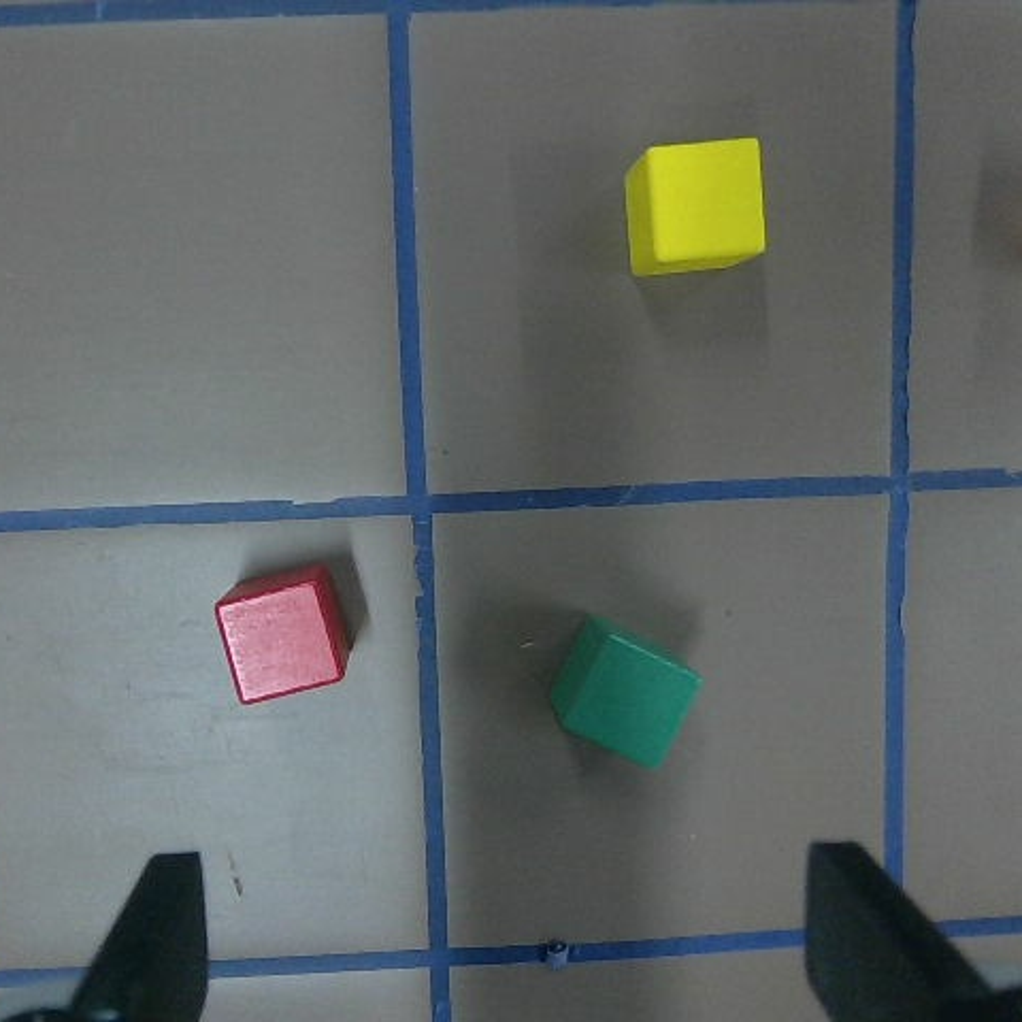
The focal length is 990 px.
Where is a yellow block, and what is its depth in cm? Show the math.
Position in the image: (697, 203)
Endpoints: (626, 213), (762, 201)
Apparent size = √((762 − 626)² + (213 − 201)²) = 137 px
True size ≈ 5.9 cm
Depth = focal length × true size ÷ apparent size = 990 × 5.9 ÷ 137 = 42.6 cm
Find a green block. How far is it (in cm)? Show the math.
Position in the image: (624, 693)
Endpoints: (565, 665), (681, 723)
Apparent size = √((681 − 565)² + (723 − 665)²) = 130 px
True size ≈ 5.9 cm
Depth = focal length × true size ÷ apparent size = 990 × 5.9 ÷ 130 = 44.9 cm
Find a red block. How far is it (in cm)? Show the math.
Position in the image: (279, 622)
Endpoints: (226, 648), (341, 619)
Apparent size = √((341 − 226)² + (648 − 619)²) = 119 px
True size ≈ 5.3 cm
Depth = focal length × true size ÷ apparent size = 990 × 5.3 ÷ 119 = 44.1 cm
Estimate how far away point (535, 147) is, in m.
0.470
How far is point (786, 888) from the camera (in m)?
0.512
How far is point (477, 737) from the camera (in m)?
0.499
